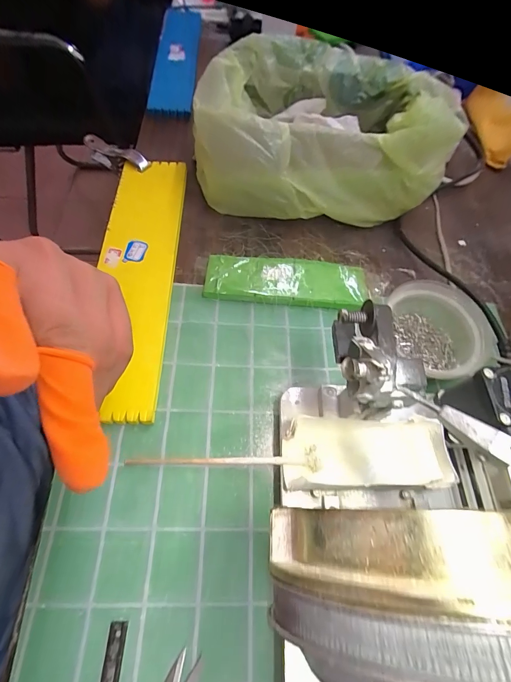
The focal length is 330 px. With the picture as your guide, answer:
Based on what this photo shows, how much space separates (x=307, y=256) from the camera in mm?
395

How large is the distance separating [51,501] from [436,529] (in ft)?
0.93

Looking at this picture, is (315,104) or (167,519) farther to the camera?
(315,104)

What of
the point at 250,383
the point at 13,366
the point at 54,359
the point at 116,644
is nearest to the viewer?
the point at 13,366

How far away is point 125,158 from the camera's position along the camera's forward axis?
0.44 m

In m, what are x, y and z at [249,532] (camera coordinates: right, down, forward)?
(-0.005, 0.154, 0.264)

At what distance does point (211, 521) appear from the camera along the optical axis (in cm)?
26.6

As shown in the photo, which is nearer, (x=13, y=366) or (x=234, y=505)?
(x=13, y=366)

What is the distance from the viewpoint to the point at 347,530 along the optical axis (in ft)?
0.37

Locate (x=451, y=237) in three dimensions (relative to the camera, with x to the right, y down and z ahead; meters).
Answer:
(0.257, -0.136, 0.431)

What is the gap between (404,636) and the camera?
86 mm

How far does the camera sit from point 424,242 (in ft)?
1.35

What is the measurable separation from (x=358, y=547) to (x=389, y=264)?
35.8 centimetres

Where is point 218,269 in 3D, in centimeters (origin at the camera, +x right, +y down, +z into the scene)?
(-4.1, -8.0, 36.7)

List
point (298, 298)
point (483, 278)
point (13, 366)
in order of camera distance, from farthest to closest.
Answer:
1. point (483, 278)
2. point (298, 298)
3. point (13, 366)

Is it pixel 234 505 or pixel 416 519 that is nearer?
pixel 416 519

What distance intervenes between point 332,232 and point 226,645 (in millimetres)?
418

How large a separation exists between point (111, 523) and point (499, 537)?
25.9 cm

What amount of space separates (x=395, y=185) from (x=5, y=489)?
19.11 inches

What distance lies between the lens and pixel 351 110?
39.9 cm

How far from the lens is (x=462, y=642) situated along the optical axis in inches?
3.21

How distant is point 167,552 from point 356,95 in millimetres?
501

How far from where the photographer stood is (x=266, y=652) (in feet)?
0.76
